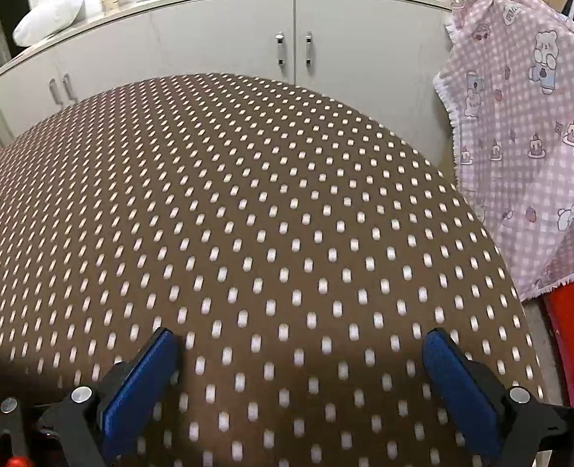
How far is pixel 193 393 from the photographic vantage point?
0.10 m

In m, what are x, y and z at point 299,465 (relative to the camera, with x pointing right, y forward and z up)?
(0.003, 0.081, -0.078)

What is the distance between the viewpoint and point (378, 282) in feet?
0.41

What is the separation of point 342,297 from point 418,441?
6.6 centimetres

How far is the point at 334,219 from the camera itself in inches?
5.81

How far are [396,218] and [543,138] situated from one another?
52.8cm

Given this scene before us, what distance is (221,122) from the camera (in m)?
0.21

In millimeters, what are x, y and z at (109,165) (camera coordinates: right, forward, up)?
(-130, 192, 51)

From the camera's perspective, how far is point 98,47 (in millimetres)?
633

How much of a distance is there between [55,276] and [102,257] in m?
0.03

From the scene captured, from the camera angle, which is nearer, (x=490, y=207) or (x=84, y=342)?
(x=84, y=342)

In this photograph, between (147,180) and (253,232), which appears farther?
(147,180)

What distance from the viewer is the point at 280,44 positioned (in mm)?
665

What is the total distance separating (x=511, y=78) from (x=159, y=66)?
0.88 metres

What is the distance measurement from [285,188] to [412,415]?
0.13m

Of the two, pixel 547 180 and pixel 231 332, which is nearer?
pixel 231 332

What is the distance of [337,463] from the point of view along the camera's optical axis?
80 mm

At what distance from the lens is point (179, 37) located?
2.128 feet

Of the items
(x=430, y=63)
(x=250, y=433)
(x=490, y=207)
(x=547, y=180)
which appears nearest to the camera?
(x=250, y=433)

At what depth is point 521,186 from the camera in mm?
494

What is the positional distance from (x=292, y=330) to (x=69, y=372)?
0.343ft

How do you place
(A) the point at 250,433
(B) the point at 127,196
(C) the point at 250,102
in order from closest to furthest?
1. (A) the point at 250,433
2. (B) the point at 127,196
3. (C) the point at 250,102

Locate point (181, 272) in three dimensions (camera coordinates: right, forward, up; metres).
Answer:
(-0.049, 0.133, -0.018)
